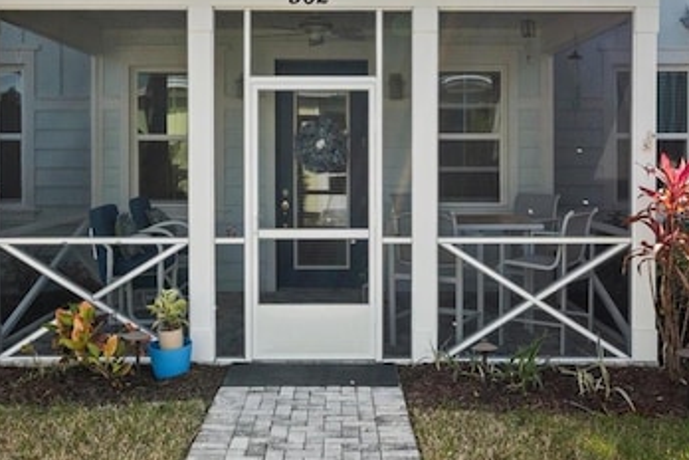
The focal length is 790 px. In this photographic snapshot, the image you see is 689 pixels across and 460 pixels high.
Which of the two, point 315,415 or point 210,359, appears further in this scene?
point 210,359

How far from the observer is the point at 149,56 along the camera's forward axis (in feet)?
19.7

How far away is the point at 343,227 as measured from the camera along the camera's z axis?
592 centimetres

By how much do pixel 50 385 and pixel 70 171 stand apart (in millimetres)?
1725

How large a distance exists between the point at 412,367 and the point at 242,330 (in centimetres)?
132

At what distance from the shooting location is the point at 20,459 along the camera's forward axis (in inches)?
173

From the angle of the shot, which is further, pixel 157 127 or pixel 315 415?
pixel 157 127

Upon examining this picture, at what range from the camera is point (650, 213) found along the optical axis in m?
5.46

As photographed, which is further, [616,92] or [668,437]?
[616,92]

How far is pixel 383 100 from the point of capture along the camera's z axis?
19.2 ft

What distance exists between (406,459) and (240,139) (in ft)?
8.60

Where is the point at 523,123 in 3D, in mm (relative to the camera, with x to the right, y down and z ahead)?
(1379, -820, 6071)

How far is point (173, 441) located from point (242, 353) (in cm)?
156

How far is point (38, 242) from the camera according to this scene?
20.0ft

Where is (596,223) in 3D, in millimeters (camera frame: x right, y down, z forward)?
(1929, -60, 6101)

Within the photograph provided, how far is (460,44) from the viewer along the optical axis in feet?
19.3

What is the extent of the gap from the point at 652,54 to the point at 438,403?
296 cm

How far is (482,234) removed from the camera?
607 centimetres

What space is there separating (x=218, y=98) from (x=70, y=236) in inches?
62.9

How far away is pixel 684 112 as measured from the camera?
7.89 m

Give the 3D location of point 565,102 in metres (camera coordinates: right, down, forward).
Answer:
(1.69, -0.98, 6.01)
